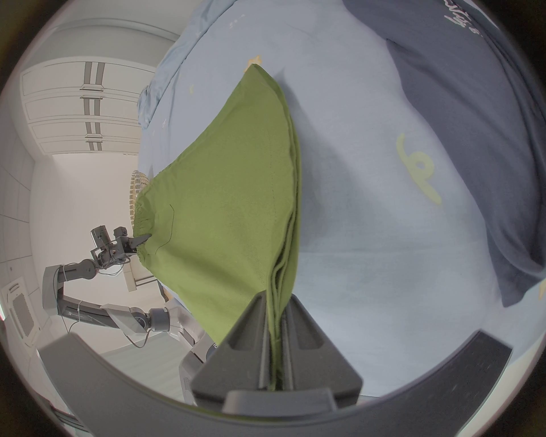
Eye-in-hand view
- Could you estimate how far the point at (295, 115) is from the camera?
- 11.8 cm
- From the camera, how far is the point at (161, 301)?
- 250.2 cm
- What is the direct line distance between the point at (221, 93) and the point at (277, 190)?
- 20.4 cm
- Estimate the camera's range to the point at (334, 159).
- 10.4 cm
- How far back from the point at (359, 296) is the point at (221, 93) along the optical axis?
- 8.5 cm
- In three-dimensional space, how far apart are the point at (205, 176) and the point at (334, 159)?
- 16.4 cm
